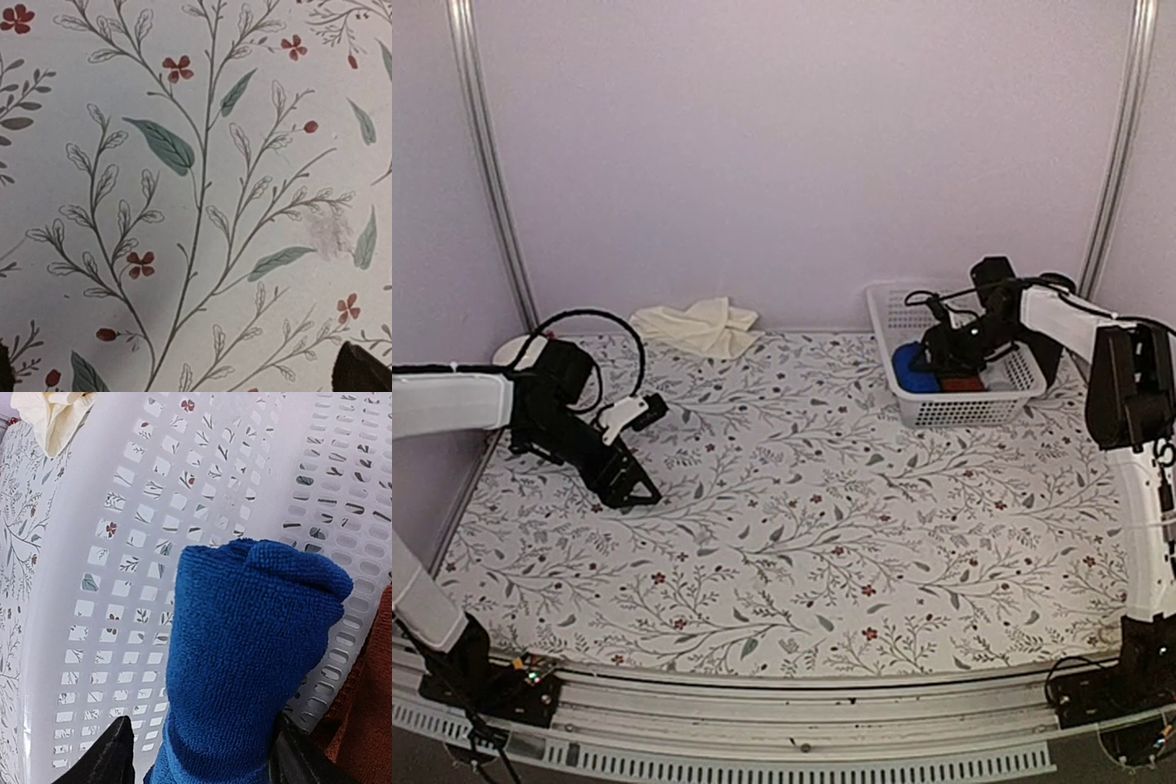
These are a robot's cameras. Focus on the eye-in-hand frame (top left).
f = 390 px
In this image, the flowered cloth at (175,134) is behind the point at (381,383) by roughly 92 millimeters.
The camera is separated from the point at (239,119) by 173 millimeters.
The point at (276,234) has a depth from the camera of 172 millimeters.
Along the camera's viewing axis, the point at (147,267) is 158 millimeters out.
